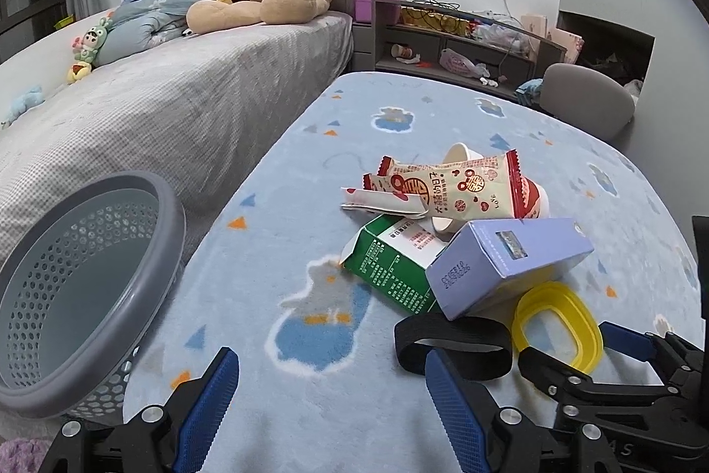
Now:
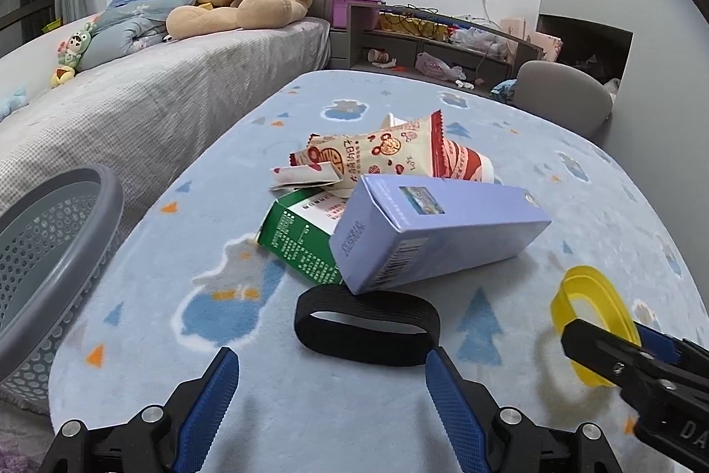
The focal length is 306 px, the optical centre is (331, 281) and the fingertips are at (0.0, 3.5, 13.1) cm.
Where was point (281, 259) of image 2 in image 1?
[368, 283]
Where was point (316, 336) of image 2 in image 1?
[420, 361]
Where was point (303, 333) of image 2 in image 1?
[408, 358]
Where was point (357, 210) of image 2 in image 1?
[463, 253]
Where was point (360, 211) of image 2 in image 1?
[466, 255]
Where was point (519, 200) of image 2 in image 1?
[571, 232]
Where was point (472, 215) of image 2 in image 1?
[543, 254]
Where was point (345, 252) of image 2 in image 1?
[445, 285]
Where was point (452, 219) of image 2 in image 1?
[533, 261]
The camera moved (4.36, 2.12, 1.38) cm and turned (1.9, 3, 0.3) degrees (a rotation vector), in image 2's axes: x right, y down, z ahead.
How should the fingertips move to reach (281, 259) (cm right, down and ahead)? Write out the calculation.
Same point in image 1: (368, 283)
Lens distortion: small
Without the rotation = (368, 283) rotated by (-1.9, -3, -0.3) degrees = (352, 293)
Parallax in x = 352 - 281 = 71 px
Pixels from centre = 352 - 331 = 21 px
Depth = (focal length * move right - pixels from centre * move ahead) / parallax = (306 * 4.36 - 21 * 1.38) / 71 = (1334.16 - 28.98) / 71 = 1305.18 / 71 = 18.4 cm
Right of the camera = (x - centre x) * depth / focal length = (281 - 331) * 18.4 / 306 = -3.0 cm
Down from the camera = (y - centre y) * depth / focal length = (259 - 281) * 18.4 / 306 = -1.3 cm
Offset = (right, down, depth) - fingertips = (-3.0, -1.3, 18.4) - (0.0, 3.5, 13.1) = (-3.0, -4.8, 5.3) cm
Is that point where the fingertips would close? no
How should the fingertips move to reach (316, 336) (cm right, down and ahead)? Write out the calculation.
Same point in image 1: (420, 361)
Lens distortion: small
Without the rotation = (420, 361) rotated by (-1.9, -3, -0.3) degrees = (404, 370)
Parallax in x = 404 - 316 = 88 px
Pixels from centre = 404 - 331 = 73 px
Depth = (focal length * move right - pixels from centre * move ahead) / parallax = (306 * 4.36 - 73 * 1.38) / 88 = (1334.16 - 100.74) / 88 = 1233.42 / 88 = 14.0 cm
Right of the camera = (x - centre x) * depth / focal length = (316 - 331) * 14.0 / 306 = -0.7 cm
Down from the camera = (y - centre y) * depth / focal length = (336 - 281) * 14.0 / 306 = 2.5 cm
Offset = (right, down, depth) - fingertips = (-0.7, 2.5, 14.0) - (0.0, 3.5, 13.1) = (-0.7, -1.0, 0.9) cm
Is that point where the fingertips would close? maybe
